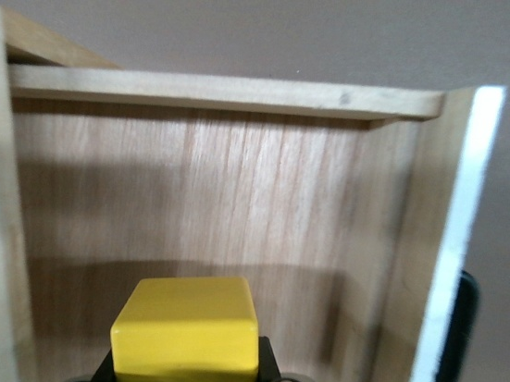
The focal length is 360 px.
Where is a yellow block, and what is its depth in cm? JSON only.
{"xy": [184, 351], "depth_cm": 11.9}
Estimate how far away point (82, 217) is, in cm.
19.3
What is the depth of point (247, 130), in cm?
18.0
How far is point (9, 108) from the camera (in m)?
0.115
